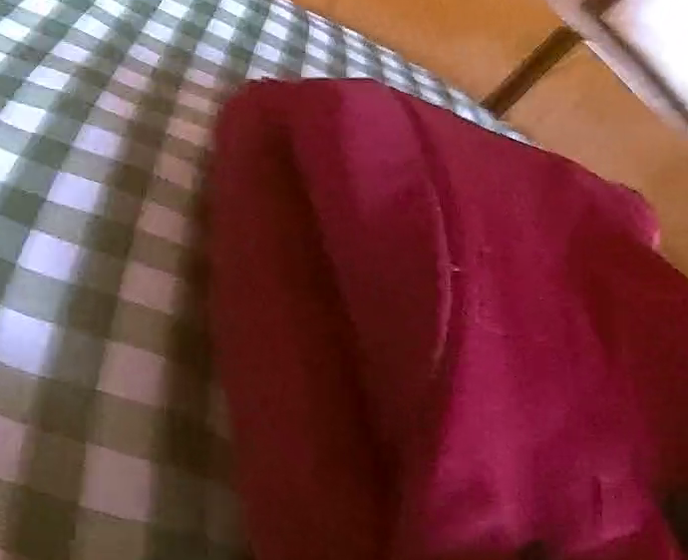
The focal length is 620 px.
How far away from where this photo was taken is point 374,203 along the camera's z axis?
5.81 inches

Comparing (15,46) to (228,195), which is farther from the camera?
(15,46)

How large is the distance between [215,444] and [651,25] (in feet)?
1.608

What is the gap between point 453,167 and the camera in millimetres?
165

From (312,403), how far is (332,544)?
0.094 feet

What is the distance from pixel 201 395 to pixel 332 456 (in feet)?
0.169

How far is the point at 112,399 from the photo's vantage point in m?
0.132

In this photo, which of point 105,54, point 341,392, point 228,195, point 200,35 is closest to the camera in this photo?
point 341,392

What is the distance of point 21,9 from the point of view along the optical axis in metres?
0.224

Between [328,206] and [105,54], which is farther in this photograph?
[105,54]

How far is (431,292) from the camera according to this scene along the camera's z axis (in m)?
0.127

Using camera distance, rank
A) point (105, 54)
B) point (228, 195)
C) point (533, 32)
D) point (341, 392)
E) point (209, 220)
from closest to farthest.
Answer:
point (341, 392), point (228, 195), point (209, 220), point (105, 54), point (533, 32)

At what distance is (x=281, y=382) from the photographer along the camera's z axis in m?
0.120

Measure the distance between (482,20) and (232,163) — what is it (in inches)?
13.89

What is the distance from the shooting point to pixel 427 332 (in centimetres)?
12.1

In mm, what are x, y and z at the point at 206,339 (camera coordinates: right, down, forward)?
(-37, 15, 162)

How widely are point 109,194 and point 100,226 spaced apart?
1.6 centimetres

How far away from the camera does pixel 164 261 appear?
0.571 ft

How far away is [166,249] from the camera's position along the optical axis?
0.178m

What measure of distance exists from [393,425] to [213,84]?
8.35 inches

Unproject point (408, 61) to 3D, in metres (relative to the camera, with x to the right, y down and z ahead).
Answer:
(0.047, -0.178, 0.471)

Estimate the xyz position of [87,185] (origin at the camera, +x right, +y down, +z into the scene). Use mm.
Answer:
(-79, -32, 178)

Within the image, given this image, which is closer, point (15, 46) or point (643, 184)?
point (15, 46)
